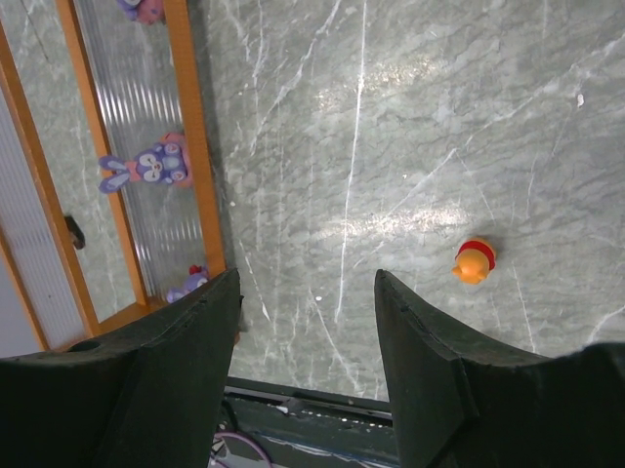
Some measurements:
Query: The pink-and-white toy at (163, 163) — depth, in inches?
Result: 16.3 in.
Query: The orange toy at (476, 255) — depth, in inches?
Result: 11.1 in.
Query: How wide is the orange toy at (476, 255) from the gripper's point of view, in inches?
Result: 1.1 in.
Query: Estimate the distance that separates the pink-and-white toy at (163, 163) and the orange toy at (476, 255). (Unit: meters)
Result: 0.326 m.
